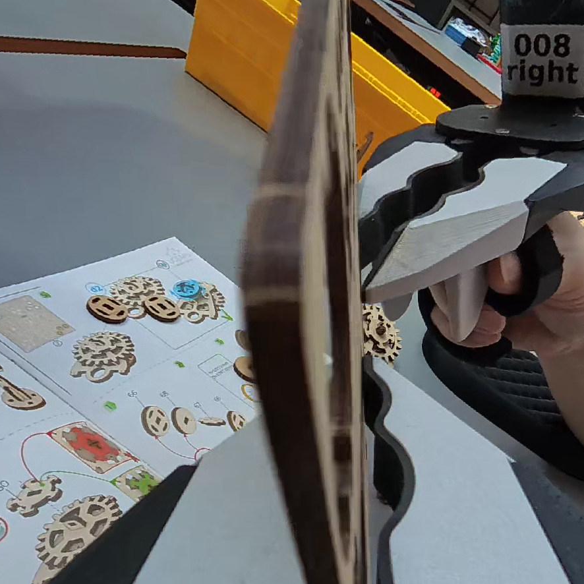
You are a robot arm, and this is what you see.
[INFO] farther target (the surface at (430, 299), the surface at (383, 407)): surface at (430, 299)
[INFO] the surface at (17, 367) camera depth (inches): 9.3
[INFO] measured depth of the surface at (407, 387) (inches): 4.5
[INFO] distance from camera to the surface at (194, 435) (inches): 9.5
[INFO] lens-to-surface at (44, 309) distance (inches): 10.6
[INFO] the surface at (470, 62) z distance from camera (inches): 86.0
